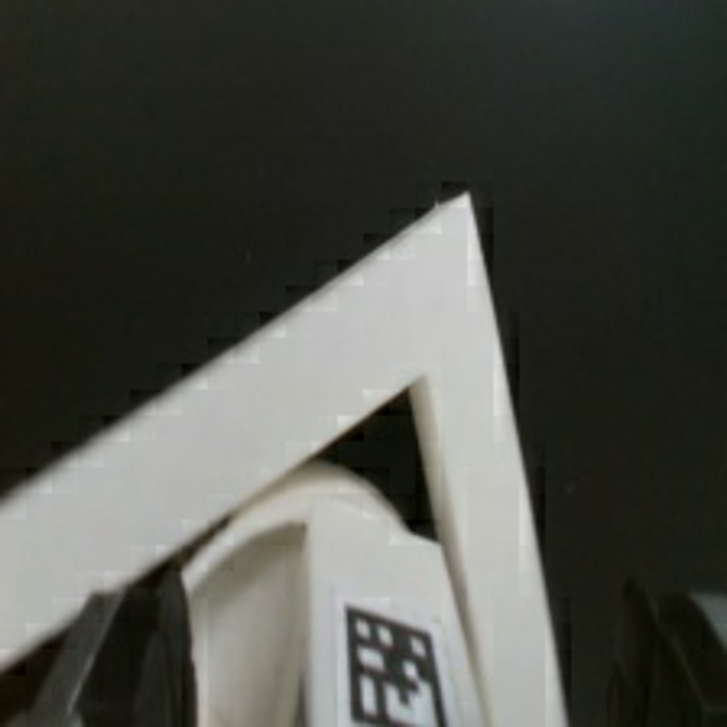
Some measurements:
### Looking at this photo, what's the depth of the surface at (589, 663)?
7.0 in.

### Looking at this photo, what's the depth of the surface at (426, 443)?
5.6 in.

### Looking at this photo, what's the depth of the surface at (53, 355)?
5.6 in.

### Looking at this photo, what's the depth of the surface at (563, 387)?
6.7 in.

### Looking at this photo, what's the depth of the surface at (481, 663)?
5.5 in.

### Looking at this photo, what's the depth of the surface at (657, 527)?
7.1 in.

